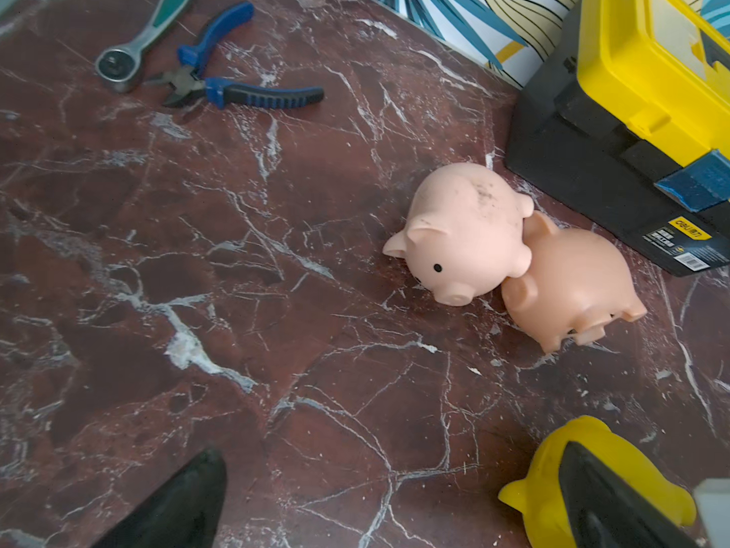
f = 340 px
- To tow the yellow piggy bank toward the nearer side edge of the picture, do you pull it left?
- no
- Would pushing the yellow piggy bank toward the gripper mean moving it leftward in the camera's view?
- yes
